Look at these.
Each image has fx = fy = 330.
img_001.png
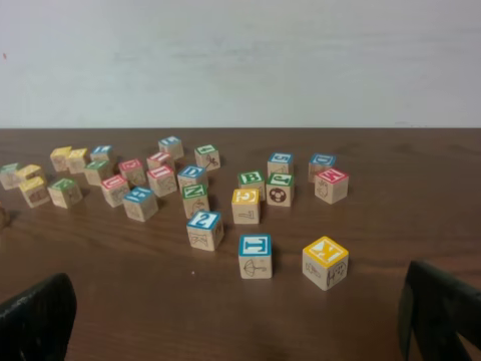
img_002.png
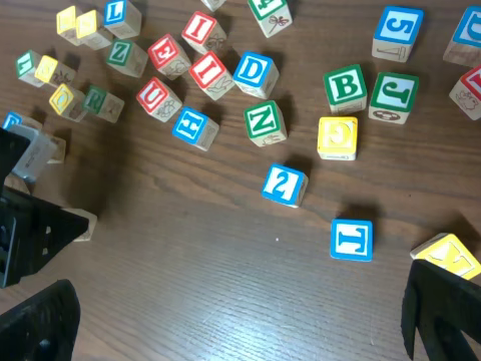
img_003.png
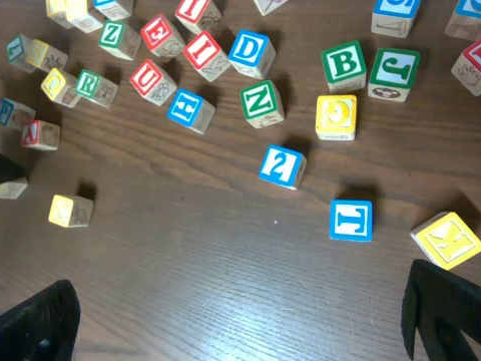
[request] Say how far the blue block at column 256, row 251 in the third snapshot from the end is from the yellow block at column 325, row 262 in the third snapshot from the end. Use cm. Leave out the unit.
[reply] 6.2
